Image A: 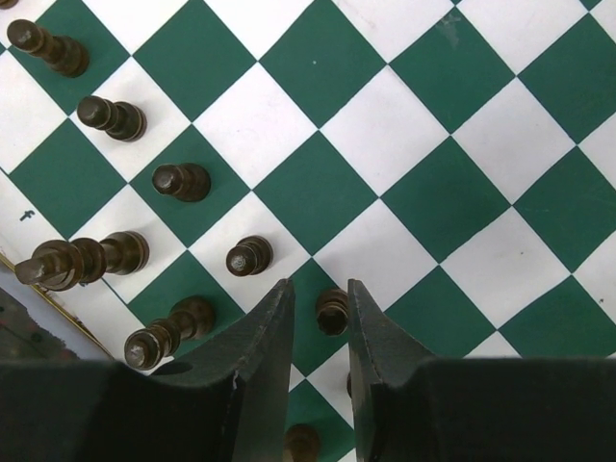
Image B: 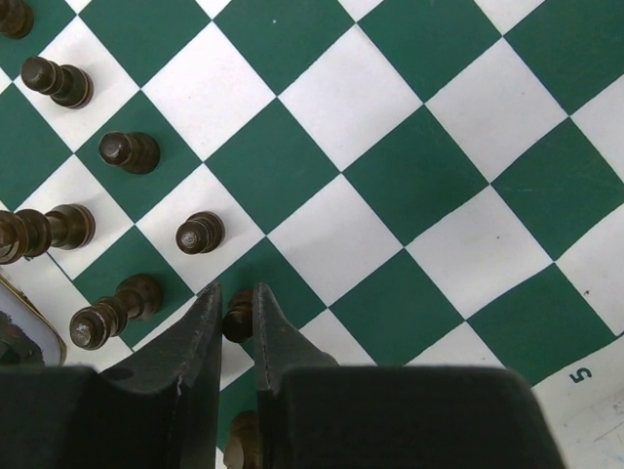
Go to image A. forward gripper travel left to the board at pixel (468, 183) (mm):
43
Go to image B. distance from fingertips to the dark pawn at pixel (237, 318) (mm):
11
